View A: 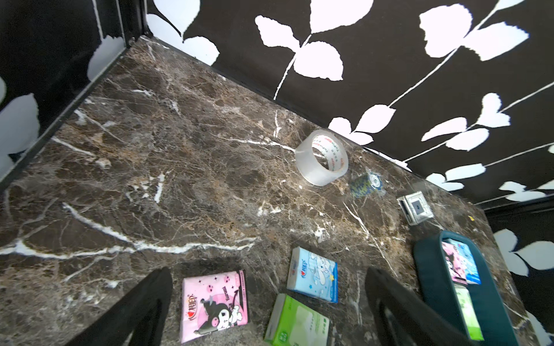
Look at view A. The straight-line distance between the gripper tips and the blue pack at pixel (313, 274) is twenty-two centimetres.
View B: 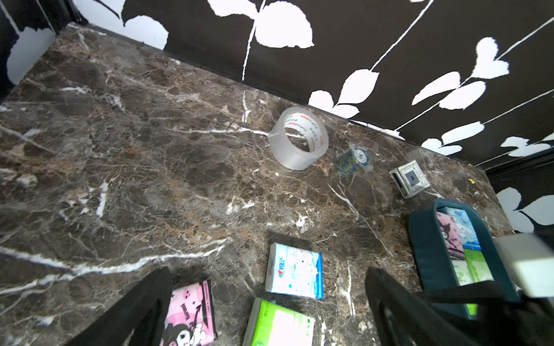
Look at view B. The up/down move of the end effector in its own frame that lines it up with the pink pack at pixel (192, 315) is twelve centimetres down.
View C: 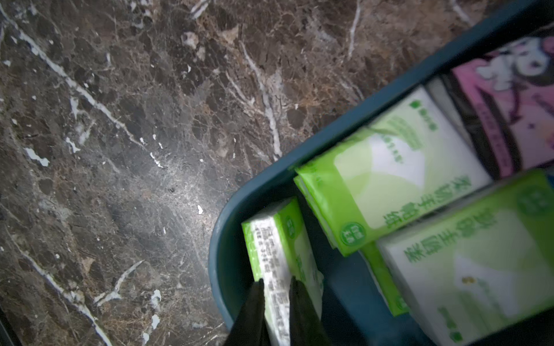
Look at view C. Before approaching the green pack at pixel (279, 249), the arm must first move zero centimetres right and one centimetre up.
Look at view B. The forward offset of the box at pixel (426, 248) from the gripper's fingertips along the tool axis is nineteen centimetres.
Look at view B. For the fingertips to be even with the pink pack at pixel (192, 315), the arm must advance five centimetres.
